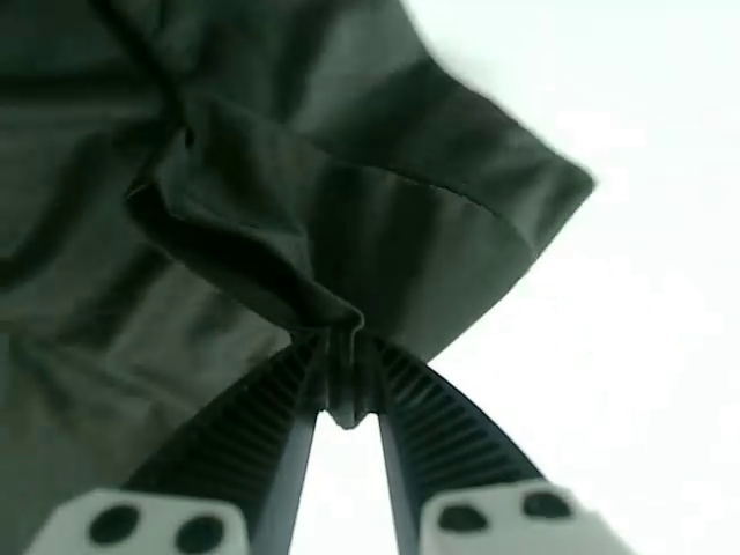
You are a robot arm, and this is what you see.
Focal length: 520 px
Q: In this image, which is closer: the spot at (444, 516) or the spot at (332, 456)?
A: the spot at (444, 516)
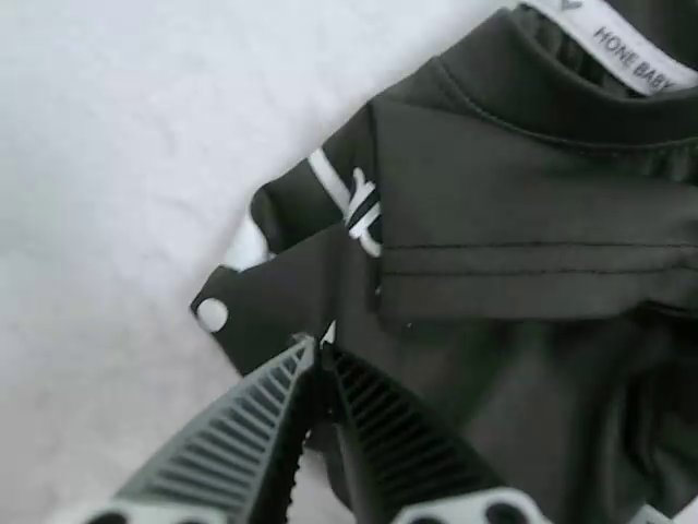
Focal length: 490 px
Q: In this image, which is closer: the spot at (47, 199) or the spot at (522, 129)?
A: the spot at (522, 129)
